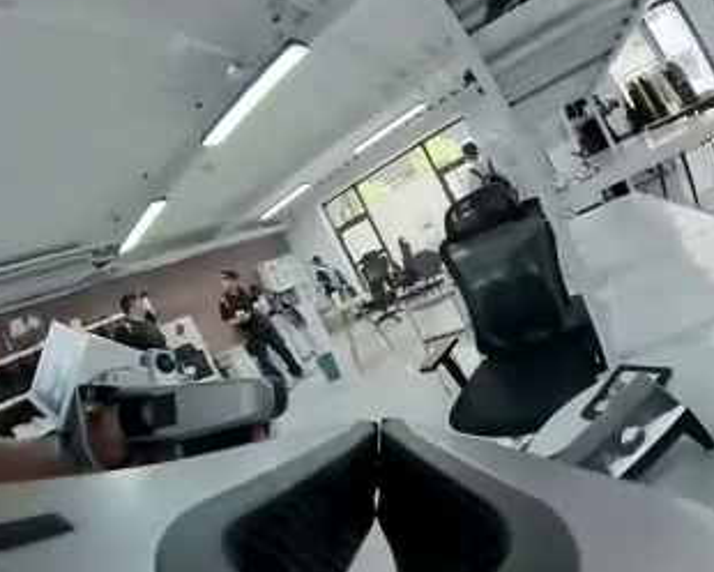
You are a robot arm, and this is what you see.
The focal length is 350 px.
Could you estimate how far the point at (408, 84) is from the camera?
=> 12.3 ft
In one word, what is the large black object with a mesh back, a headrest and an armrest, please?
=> Chair
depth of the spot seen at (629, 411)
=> 1.3 ft
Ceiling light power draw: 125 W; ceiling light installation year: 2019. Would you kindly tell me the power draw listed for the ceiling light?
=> It is 125 W.
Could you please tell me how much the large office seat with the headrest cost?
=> The photo can't show its price.
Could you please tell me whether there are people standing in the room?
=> Yes, there are people standing in the room.
